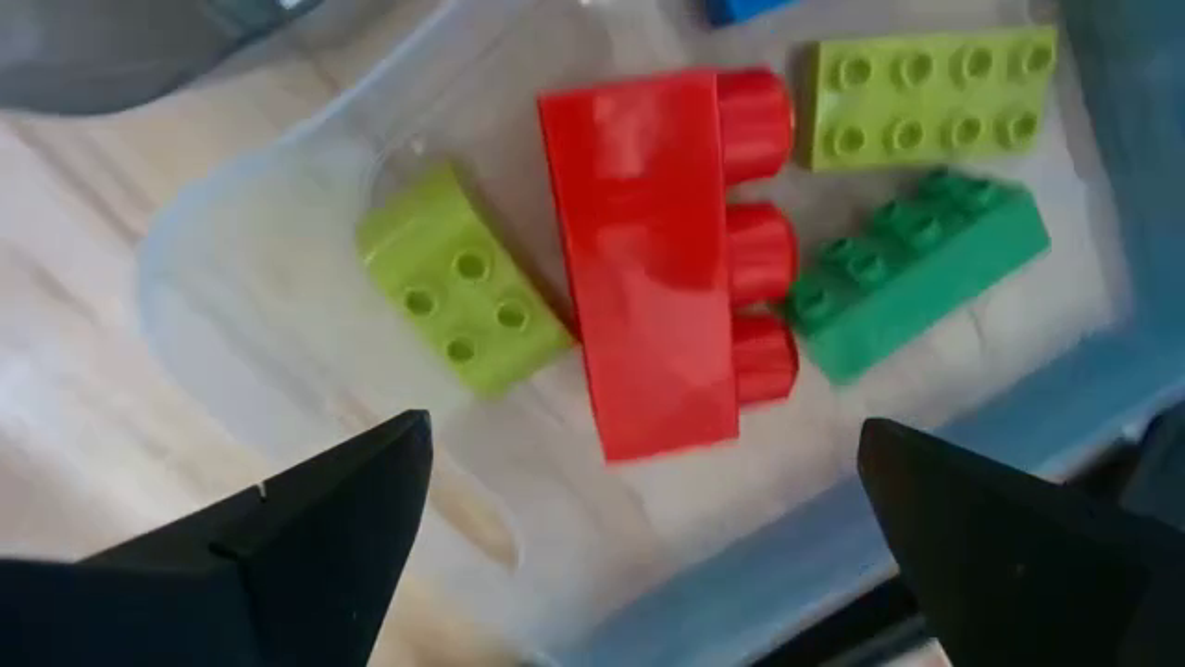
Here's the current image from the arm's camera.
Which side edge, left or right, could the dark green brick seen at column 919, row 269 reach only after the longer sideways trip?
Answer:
left
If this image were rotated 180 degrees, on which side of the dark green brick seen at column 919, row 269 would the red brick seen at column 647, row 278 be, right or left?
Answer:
right
